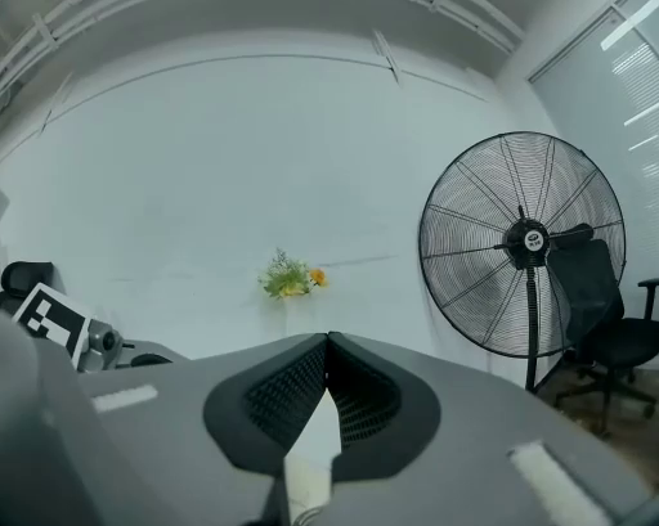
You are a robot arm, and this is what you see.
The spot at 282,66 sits 66.2 cm from the camera.
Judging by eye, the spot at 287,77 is 66.2 cm from the camera.
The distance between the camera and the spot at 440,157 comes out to 76.4 cm.
